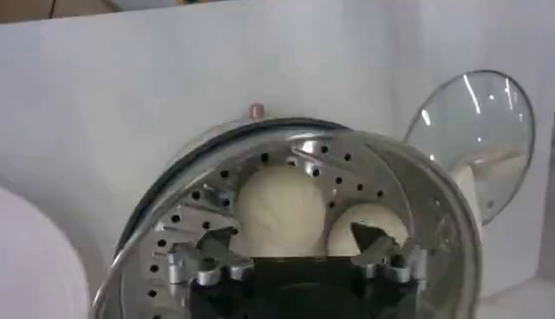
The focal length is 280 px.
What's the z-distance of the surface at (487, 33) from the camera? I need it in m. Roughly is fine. Estimated at 0.46 meters.
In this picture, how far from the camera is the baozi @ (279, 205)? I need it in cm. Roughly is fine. I'd say 20 centimeters.
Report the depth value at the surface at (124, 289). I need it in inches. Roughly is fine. Around 9 inches.
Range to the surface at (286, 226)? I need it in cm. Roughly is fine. Roughly 20 centimeters from the viewpoint.
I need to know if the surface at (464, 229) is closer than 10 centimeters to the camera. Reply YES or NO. NO
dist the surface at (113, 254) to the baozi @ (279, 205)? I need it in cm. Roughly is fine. Straight line: 28 centimeters.
